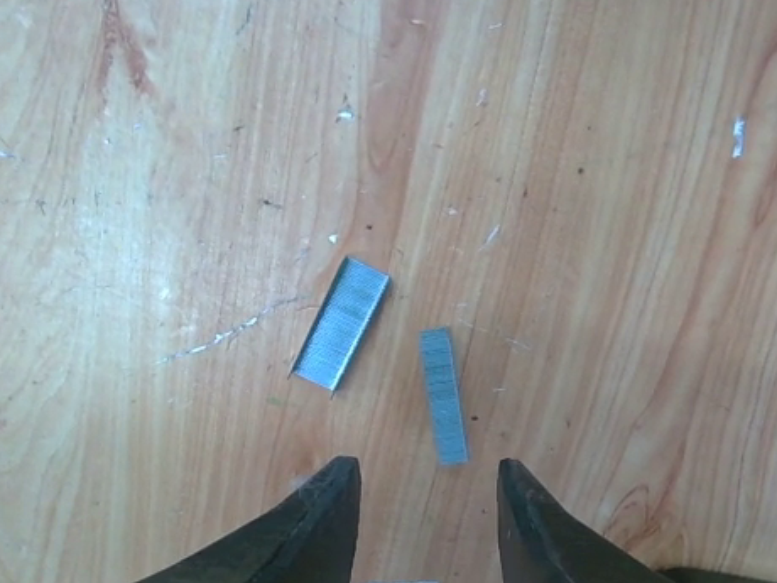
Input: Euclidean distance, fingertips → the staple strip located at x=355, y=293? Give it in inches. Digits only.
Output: 2
